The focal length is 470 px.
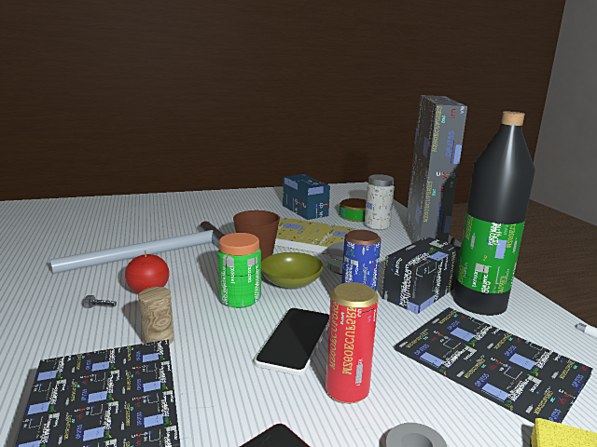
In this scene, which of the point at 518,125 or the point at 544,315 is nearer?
the point at 518,125

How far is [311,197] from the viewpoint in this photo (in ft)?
3.631

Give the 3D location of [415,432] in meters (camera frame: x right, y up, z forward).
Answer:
(0.120, -0.215, 0.477)

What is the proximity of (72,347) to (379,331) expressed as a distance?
1.364 ft

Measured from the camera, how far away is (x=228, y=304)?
0.736 meters

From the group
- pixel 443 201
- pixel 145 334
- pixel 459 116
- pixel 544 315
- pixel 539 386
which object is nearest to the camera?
pixel 539 386

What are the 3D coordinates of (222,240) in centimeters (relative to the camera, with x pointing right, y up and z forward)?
(-11.4, -2.6, 72.3)

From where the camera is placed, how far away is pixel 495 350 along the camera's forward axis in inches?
24.65

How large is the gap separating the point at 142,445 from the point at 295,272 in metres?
0.455

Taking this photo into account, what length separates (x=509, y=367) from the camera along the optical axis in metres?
0.592

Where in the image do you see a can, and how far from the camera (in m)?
(353, 209), 1.106 m

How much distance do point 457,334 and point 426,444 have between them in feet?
0.727

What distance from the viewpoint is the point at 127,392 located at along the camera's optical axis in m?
0.495

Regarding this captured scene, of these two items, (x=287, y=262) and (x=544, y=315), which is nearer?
(x=544, y=315)

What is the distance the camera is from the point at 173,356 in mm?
626

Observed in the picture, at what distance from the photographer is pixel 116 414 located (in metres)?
0.466

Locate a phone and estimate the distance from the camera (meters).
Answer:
(294,342), 0.643 meters

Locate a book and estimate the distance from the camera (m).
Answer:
[309,235], 0.985 m

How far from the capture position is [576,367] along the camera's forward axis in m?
0.593

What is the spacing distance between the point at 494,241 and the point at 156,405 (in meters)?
0.504

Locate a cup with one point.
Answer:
[259,231]
